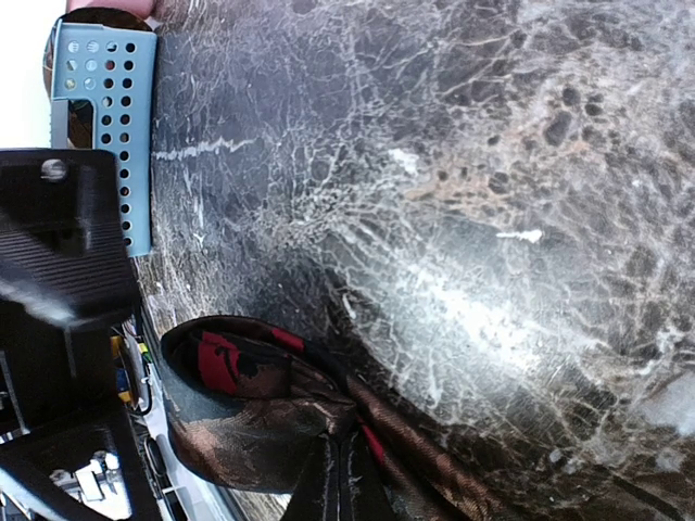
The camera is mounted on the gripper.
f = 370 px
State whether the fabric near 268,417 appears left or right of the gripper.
left
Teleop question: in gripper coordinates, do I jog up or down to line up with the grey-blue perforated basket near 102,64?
up
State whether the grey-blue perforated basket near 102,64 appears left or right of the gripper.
left
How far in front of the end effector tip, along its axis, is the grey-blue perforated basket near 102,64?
roughly 0.19m
